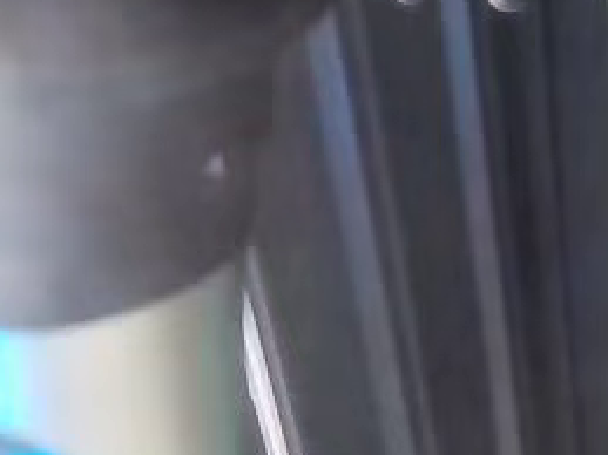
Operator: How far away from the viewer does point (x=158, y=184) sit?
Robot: It's roughly 6.5 cm from the lens.
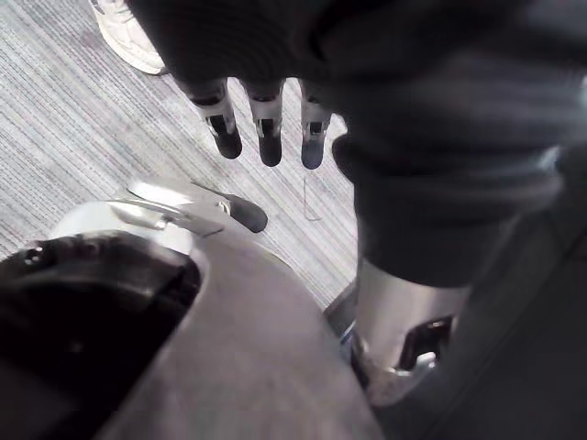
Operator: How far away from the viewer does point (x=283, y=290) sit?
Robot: It's roughly 11.1 cm from the lens.
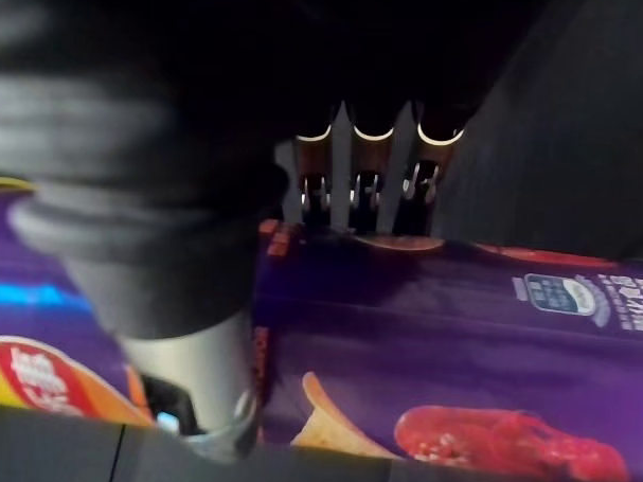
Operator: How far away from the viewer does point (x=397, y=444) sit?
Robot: It's roughly 8.3 cm from the lens.
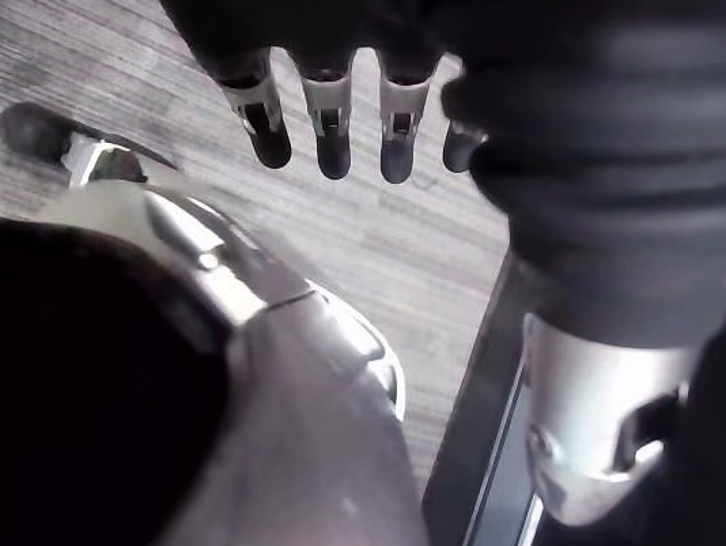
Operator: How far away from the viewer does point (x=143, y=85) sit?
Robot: It's roughly 51.3 cm from the lens.
